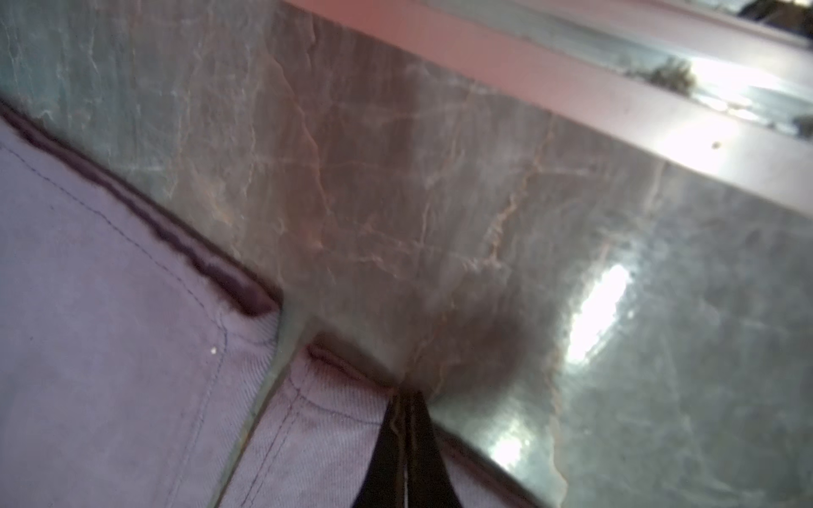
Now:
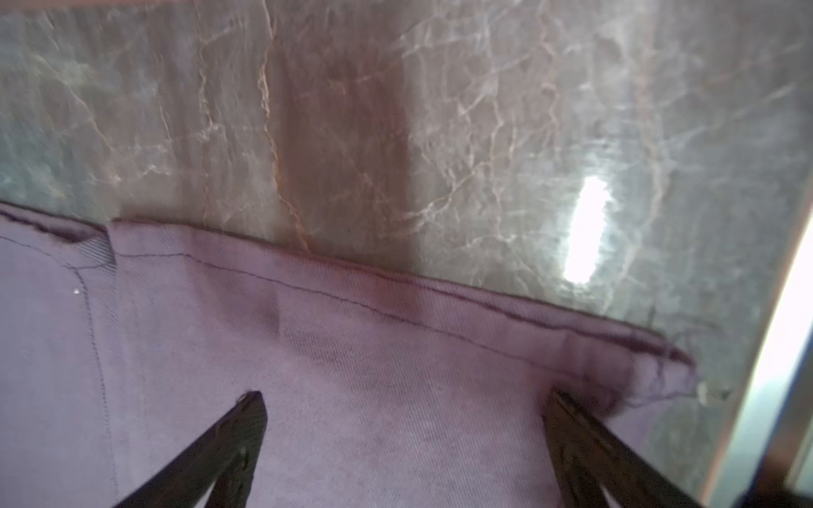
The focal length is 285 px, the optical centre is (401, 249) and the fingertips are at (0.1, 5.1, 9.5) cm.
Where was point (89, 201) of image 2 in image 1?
[263, 246]
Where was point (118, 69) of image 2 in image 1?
[388, 133]
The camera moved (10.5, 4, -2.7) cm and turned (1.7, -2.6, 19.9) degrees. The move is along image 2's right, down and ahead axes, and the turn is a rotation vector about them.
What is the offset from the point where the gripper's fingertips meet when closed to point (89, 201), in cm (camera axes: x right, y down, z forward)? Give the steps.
In image 1: (263, 246)
Lens distortion: small
Without the rotation = (263, 246) rotated by (-1.7, 2.6, -19.9) degrees = (287, 298)
Shift in x = 287 − 89 = 198 px
Pixels from centre = 287 − 401 = -114 px
Depth = (focal length × move right − pixels from centre × move ahead) ÷ shift = (285 × 10.5 − (-114) × (-2.7)) ÷ 198 = (2992.5 − 307.8) ÷ 198 = 2684.7 ÷ 198 = 13.6 cm
Right of the camera ≈ -14.9 cm
Down from the camera ≈ -2.1 cm
Offset = (right, down, depth) − fingertips = (-14.9, -2.1, 13.6) − (0.1, 5.1, 9.5) = (-15.0, -7.2, 4.1) cm
Would the fingertips close on that exact spot? no
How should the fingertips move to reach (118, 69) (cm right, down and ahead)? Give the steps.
In image 1: (388, 133)
Lens distortion: small
Without the rotation = (388, 133) rotated by (-1.7, 2.6, -19.9) degrees = (364, 152)
Shift in x = 364 − 118 = 246 px
Pixels from centre = 364 − 401 = -37 px
Depth = (focal length × move right − pixels from centre × move ahead) ÷ shift = (285 × 10.5 − (-37) × (-2.7)) ÷ 246 = (2992.5 − 99.9) ÷ 246 = 2892.6 ÷ 246 = 11.8 cm
Right of the camera ≈ -11.8 cm
Down from the camera ≈ -7.0 cm
Offset = (right, down, depth) − fingertips = (-11.8, -7.0, 11.8) − (0.1, 5.1, 9.5) = (-11.9, -12.1, 2.3) cm
Would the fingertips close on that exact spot? no
